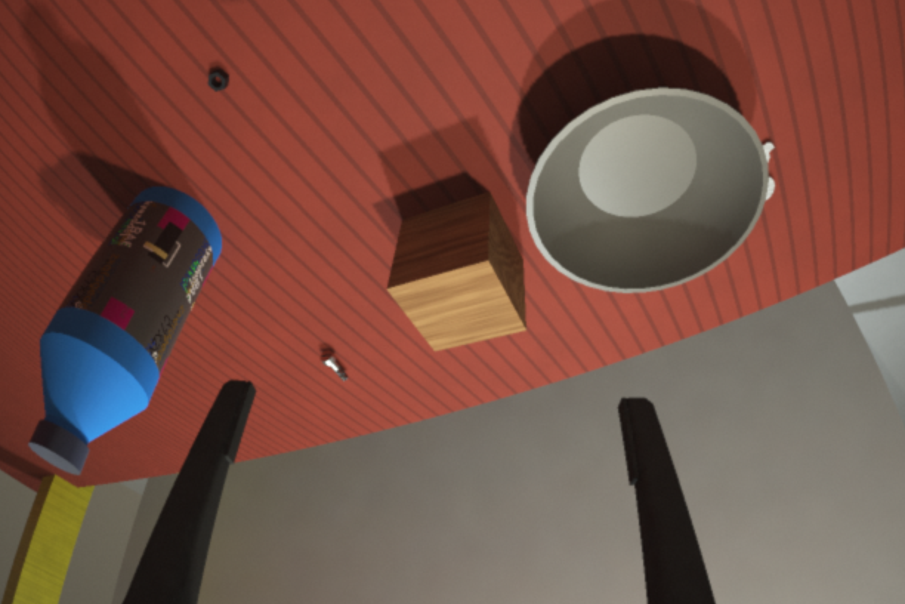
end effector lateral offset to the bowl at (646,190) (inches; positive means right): +3.8
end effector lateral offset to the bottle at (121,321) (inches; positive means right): -6.4
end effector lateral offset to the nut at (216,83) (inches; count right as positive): -4.8
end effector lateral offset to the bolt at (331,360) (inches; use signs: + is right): -4.0
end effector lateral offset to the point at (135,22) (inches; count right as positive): -6.5
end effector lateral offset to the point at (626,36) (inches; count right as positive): +2.9
